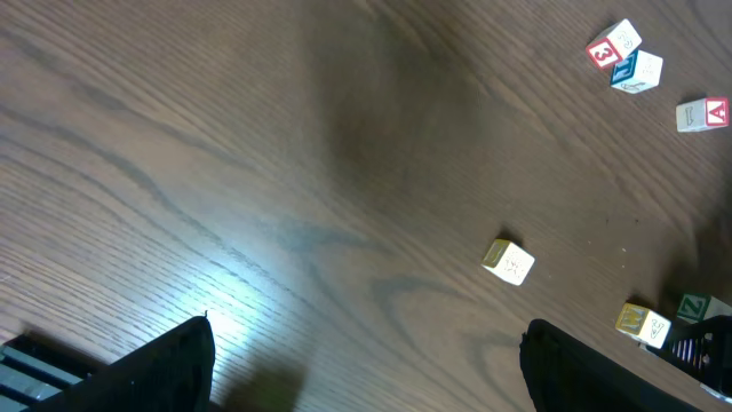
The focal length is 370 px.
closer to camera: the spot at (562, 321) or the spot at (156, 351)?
The spot at (156, 351).
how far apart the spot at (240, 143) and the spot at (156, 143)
Roughly 69 millimetres.
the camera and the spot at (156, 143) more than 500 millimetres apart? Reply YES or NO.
NO.
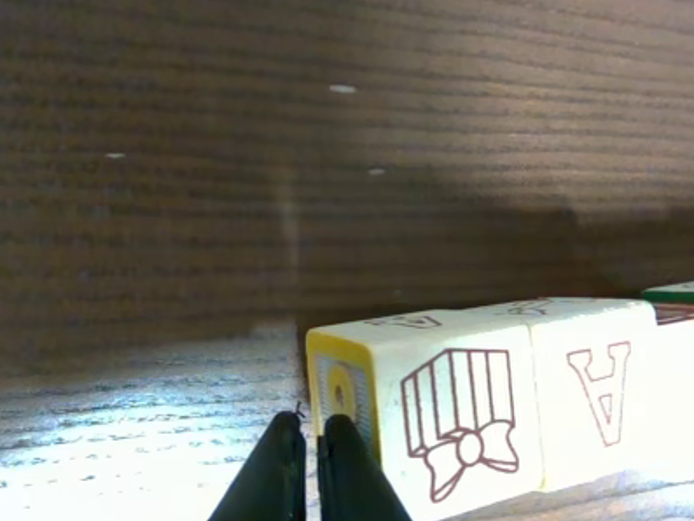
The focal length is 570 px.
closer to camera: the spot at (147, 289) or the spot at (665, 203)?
The spot at (147, 289).
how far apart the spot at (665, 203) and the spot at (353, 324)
Roughly 94 millimetres.
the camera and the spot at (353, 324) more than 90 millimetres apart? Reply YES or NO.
YES.
